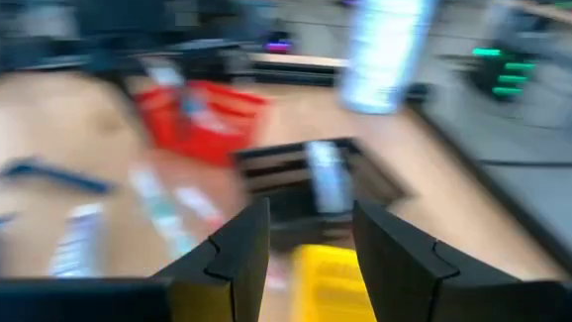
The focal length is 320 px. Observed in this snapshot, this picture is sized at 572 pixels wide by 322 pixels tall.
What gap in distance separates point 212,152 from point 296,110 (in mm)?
212

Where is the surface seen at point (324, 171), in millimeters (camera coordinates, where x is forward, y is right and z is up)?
(338, 40, -11)

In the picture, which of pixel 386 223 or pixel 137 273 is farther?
pixel 137 273

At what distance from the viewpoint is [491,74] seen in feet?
9.995

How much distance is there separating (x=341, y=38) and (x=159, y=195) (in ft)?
11.885

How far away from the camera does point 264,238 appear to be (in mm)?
91

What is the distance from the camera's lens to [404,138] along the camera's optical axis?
20.25 inches

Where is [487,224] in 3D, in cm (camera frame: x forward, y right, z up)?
(36.4, 22.9, -7.2)

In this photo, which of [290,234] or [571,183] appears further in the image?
[571,183]

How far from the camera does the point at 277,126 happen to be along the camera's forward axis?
49.9 centimetres

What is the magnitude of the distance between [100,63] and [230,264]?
24.1cm

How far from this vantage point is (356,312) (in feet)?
0.842

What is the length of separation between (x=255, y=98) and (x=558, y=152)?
2801 mm

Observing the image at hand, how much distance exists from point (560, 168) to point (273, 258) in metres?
2.652

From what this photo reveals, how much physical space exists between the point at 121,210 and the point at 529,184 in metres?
2.349

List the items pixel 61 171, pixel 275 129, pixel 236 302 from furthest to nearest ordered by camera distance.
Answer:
pixel 275 129
pixel 61 171
pixel 236 302

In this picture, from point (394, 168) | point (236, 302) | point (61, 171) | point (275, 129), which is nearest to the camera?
point (236, 302)

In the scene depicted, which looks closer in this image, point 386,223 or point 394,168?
point 386,223

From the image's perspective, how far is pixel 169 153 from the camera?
1.345 feet

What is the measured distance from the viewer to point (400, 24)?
0.486m

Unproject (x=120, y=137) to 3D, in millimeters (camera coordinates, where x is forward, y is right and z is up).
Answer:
(424, -221, 32)

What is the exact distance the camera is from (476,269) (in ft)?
0.203

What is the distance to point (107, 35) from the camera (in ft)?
0.786
